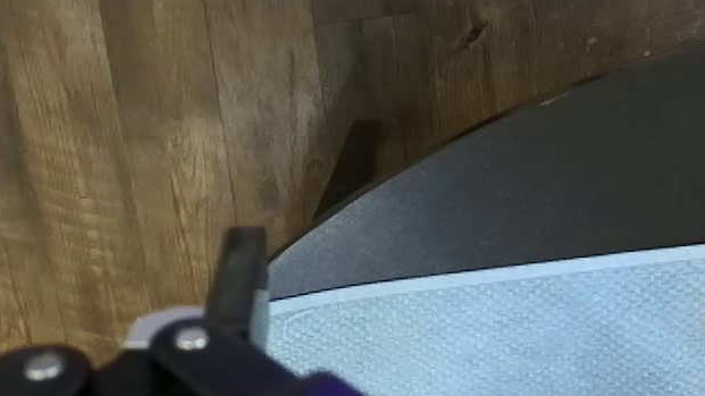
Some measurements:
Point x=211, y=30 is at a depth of 132 centimeters.
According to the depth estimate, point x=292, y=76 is 132 centimeters from the camera.
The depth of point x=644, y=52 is 127 centimeters.
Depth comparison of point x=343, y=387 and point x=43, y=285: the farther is point x=43, y=285.
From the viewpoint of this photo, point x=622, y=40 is 127 centimeters away.
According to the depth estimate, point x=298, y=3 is 129 centimeters from the camera.
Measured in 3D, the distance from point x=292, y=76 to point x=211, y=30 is 15 centimeters.
